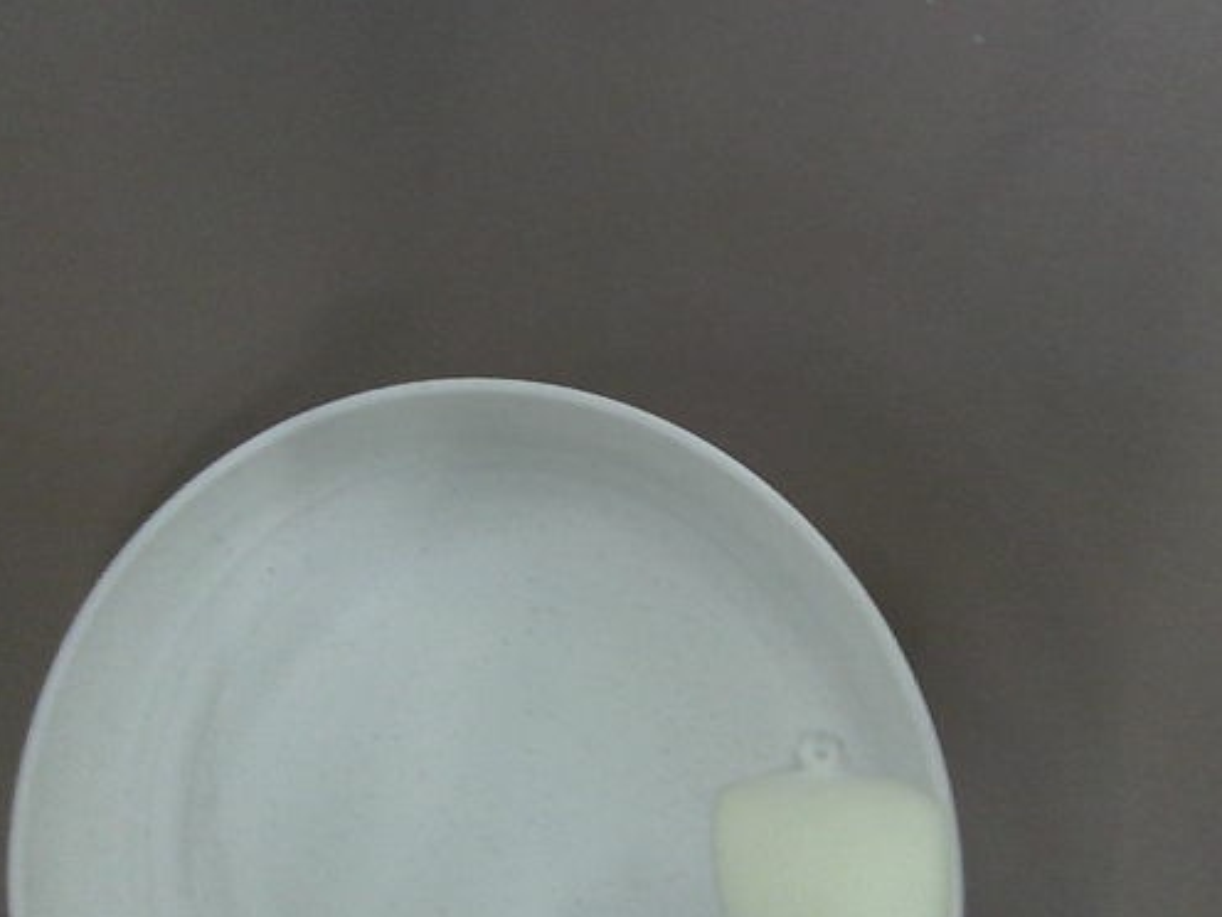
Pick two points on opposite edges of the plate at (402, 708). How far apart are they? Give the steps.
Real size ≈ 18.3 cm
Edge pixels: (48, 680), (912, 680)
Size in the image = 912 - 48 = 864 px
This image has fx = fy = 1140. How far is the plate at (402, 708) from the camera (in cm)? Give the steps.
Depth = focal length · real size / size in the image = 1140 · 18.3 / 864 = 24.1 cm
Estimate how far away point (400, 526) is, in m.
0.26
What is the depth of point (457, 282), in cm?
27.2
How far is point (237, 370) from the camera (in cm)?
27.6
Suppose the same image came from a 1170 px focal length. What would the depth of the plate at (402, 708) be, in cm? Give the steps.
Depth = focal length · real size / size in the image = 1170 · 18.3 / 864 = 24.8 cm
